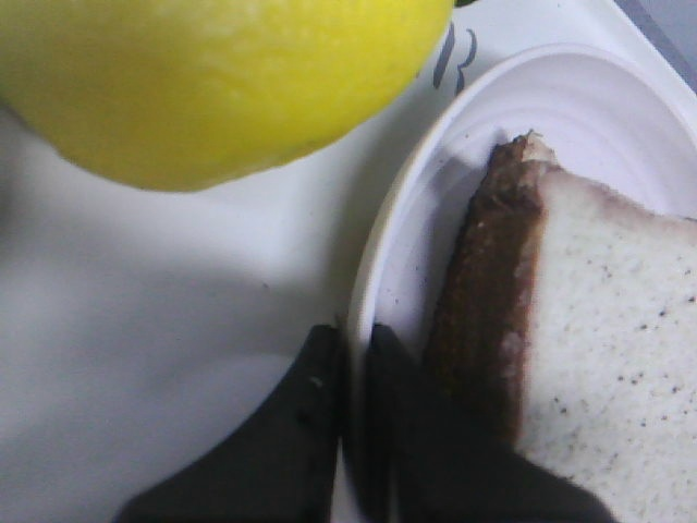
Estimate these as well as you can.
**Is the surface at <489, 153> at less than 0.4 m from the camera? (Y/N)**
Y

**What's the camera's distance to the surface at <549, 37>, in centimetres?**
23.5 cm

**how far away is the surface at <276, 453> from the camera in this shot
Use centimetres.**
7.1 cm

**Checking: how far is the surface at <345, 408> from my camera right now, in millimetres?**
112 mm

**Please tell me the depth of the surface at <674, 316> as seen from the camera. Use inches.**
5.9 in

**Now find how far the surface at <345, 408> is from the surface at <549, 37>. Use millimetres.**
195 mm

